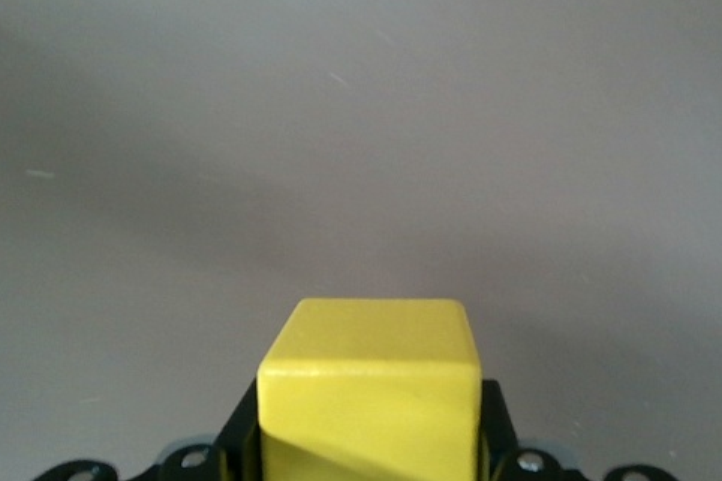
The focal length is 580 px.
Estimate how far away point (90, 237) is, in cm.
34.7
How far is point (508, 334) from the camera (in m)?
0.336
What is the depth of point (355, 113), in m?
0.321
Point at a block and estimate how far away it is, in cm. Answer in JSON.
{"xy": [370, 384], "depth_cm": 13.3}
